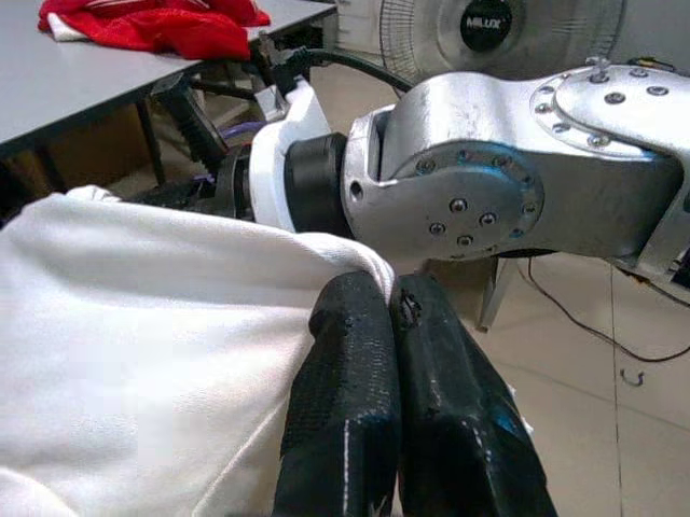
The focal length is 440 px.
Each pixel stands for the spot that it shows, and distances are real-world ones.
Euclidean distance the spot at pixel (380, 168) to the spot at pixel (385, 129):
0.7 inches
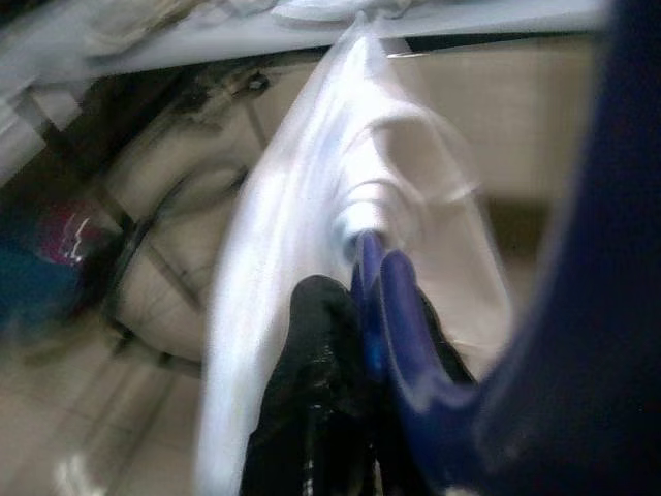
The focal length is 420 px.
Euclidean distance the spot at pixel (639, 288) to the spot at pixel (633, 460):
0.9 inches
